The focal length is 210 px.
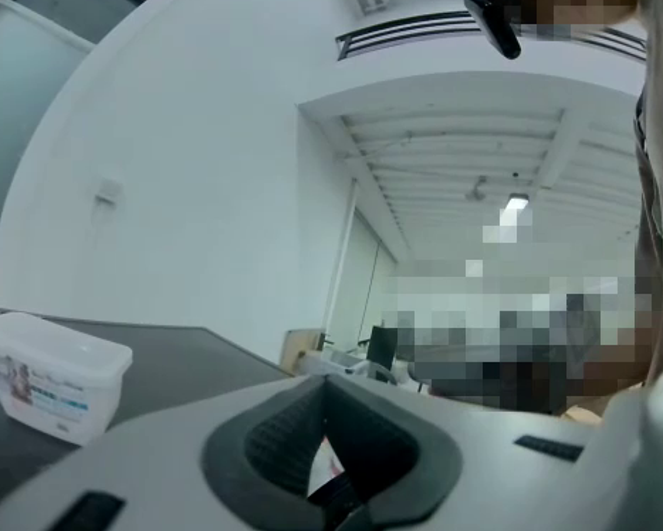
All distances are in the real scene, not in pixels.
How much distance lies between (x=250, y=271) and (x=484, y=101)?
1.788 meters

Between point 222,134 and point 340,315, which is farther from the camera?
point 340,315

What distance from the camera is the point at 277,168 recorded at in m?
1.337

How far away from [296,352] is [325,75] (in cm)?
220.1

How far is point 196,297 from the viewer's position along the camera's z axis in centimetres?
97.2

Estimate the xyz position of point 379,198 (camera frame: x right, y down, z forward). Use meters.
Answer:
(0.669, -0.935, 2.885)

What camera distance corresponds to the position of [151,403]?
0.194m

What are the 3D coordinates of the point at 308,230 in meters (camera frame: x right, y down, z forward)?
(-0.185, -0.287, 1.741)

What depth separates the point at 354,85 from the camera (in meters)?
1.166

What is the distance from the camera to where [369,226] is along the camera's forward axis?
3409 mm

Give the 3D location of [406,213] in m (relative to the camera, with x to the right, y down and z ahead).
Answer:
(1.209, -0.837, 3.331)

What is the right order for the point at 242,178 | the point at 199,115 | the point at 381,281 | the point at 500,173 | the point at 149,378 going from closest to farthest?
1. the point at 149,378
2. the point at 199,115
3. the point at 242,178
4. the point at 500,173
5. the point at 381,281

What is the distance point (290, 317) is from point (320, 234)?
29.98 inches

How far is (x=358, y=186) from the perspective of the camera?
2.431 m

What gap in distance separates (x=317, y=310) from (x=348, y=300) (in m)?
1.110

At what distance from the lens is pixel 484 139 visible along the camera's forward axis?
148.1cm

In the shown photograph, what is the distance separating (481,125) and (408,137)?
64.8 cm

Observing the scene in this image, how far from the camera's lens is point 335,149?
1944 millimetres

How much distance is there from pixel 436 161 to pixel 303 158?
4.518 feet

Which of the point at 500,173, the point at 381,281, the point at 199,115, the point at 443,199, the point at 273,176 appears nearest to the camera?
the point at 199,115

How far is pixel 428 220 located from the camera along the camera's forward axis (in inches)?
133.56

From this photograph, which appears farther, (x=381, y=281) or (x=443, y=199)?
(x=381, y=281)
